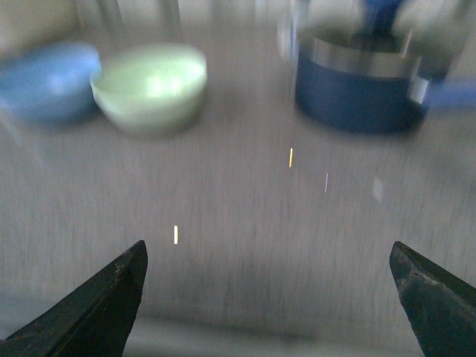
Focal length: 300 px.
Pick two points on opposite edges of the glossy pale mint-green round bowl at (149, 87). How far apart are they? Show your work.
Actual span ≈ 12.1 cm
Opposite edges: (93, 92), (205, 86)
Span in the image = √((205 − 93)² + (92 − 86)²) = 112 px
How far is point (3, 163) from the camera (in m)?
0.326
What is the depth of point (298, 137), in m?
0.339
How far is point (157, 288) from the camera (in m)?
0.217
